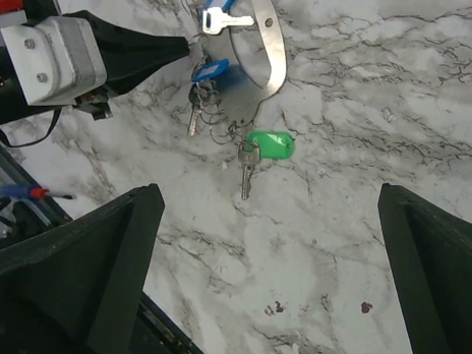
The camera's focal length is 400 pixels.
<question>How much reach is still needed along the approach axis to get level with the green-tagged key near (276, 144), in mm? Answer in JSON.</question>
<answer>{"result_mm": 134}</answer>
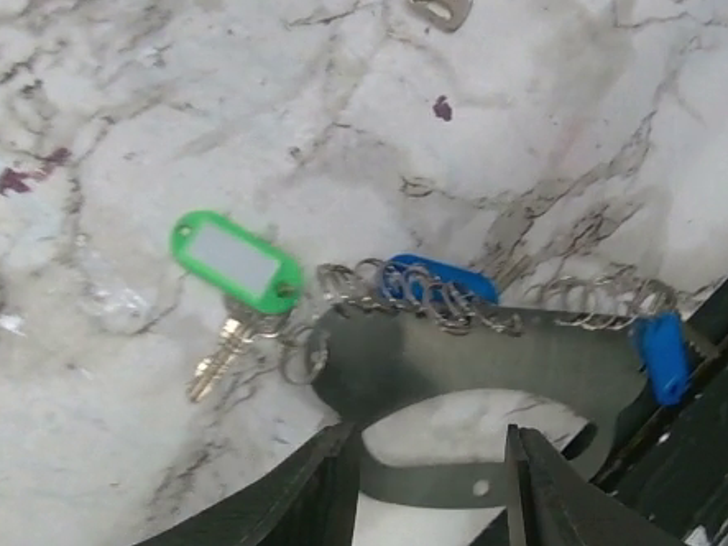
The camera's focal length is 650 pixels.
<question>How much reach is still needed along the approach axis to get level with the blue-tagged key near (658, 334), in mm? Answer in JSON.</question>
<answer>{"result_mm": 110}</answer>
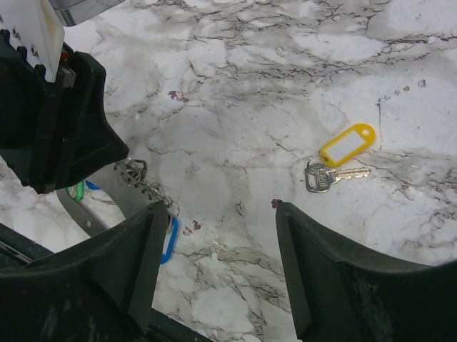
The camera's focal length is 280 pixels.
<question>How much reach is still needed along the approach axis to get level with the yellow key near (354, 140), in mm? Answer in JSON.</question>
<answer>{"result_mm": 90}</answer>
